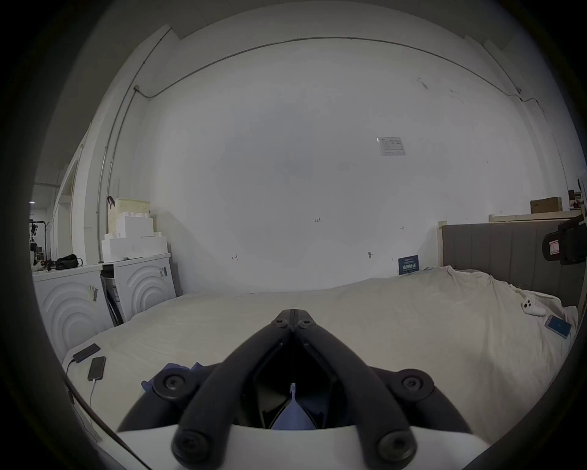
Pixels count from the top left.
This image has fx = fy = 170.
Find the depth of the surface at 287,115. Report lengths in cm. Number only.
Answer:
118.8
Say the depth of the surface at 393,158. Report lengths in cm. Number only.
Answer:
109.4
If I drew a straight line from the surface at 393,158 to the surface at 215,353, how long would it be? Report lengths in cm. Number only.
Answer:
155.4
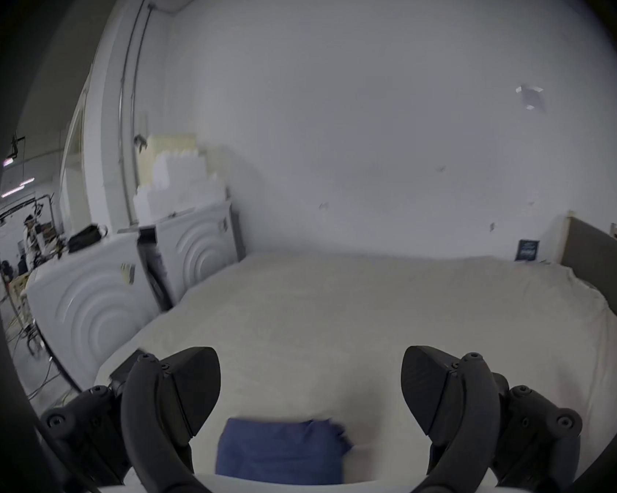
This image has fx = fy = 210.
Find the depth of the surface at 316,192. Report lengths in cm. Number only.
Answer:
116.8
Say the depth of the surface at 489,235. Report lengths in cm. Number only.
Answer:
86.0
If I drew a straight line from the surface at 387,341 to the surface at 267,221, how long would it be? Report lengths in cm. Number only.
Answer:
106.7
